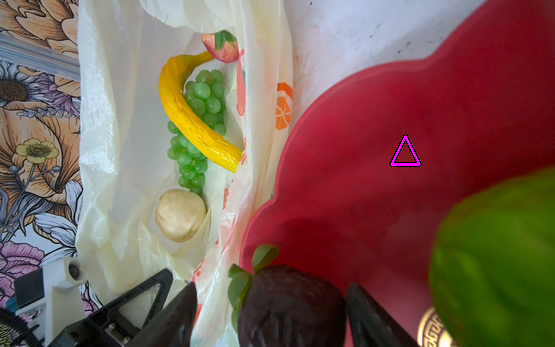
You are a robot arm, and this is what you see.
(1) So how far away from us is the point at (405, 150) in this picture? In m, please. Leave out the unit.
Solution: 0.091
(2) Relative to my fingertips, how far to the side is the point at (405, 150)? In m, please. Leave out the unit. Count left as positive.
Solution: -0.064
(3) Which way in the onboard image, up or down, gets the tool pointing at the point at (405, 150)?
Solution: up
